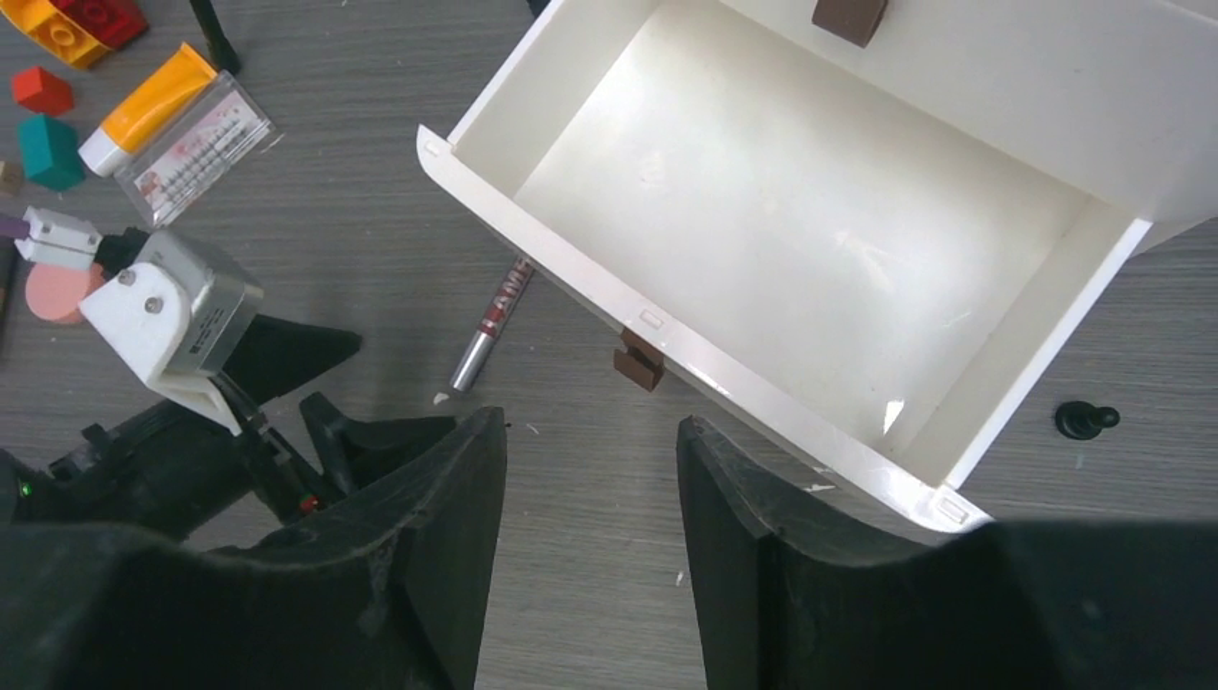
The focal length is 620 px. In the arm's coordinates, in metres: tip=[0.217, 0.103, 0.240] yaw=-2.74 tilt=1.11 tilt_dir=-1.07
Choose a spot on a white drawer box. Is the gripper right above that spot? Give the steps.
White drawer box: at (843, 214)
Where the gripper would land: (668, 470)
Offset right in the picture ≈ 0.093 m
Offset up in the picture ≈ 0.112 m
Picture right, in the arm's axes = (cos(yaw), sin(yaw)) = (cos(-2.74), sin(-2.74)) = (-0.920, -0.391)
Picture up, in the arm's axes = (-sin(yaw), cos(yaw)) = (0.391, -0.920)
Move = offset right · picture right + offset up · picture up = 0.093 · (-0.920, -0.391) + 0.112 · (0.391, -0.920) = (-0.042, -0.139) m
New position = tip + move = (0.217, 0.103) + (-0.042, -0.139) = (0.175, -0.036) m
Length of the move = √((-0.042)² + (-0.139)²) = 0.145 m
Lined up (within 0.02 m)? 0.145 ≥ 0.02, so no
